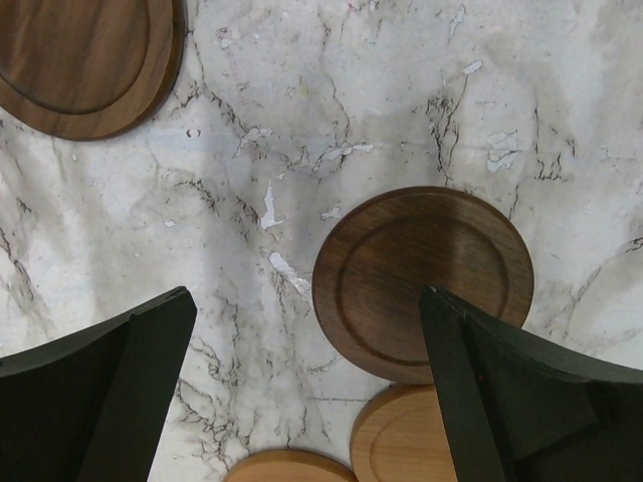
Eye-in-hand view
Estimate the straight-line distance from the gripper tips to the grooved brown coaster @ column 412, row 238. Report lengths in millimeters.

47 millimeters

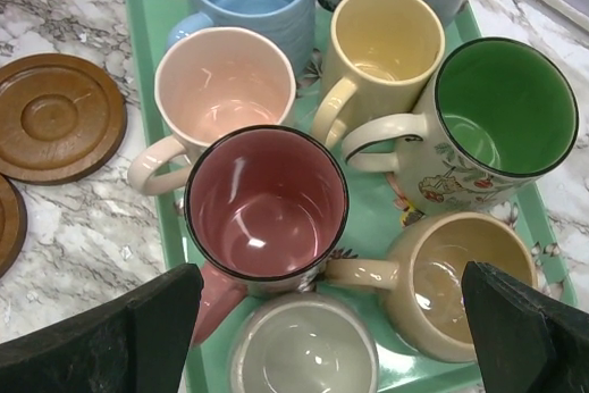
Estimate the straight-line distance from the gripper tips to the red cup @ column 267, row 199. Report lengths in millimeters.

173 millimeters

